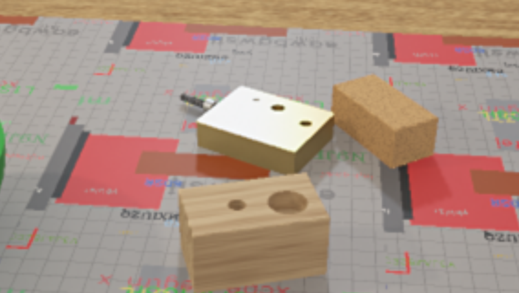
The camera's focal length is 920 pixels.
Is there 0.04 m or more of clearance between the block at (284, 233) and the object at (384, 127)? Yes
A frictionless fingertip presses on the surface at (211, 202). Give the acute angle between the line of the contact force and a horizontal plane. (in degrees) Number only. 90
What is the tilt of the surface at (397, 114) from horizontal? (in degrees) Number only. 0
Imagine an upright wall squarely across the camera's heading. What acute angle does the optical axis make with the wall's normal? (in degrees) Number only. 32
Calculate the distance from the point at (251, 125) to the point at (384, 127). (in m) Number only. 0.08
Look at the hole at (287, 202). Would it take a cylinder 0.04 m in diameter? No
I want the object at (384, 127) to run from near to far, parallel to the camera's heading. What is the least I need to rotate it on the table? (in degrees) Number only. 31
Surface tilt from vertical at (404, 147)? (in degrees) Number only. 0
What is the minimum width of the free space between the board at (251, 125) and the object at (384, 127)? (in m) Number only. 0.01
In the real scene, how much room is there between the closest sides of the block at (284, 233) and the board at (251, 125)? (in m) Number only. 0.05
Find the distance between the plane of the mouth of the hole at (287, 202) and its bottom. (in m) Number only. 0.01
